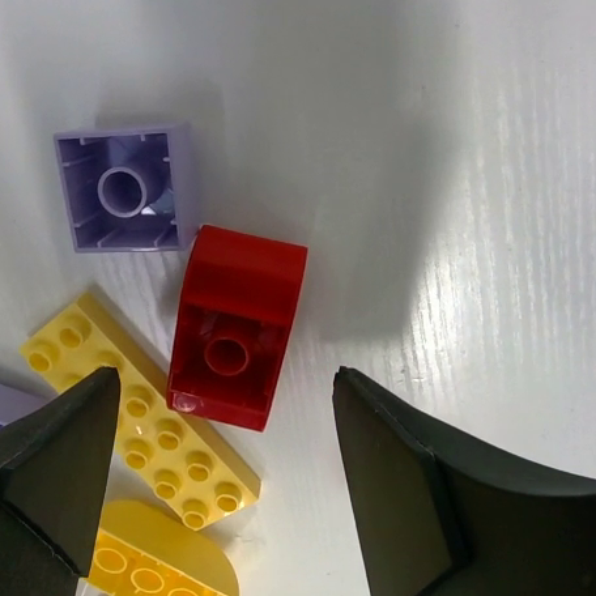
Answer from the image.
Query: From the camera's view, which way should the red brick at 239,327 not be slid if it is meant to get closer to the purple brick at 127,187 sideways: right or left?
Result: Right
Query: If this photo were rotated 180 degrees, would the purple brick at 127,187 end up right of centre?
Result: Yes
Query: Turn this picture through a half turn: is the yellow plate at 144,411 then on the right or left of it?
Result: Right
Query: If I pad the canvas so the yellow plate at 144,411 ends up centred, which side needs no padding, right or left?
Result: Right
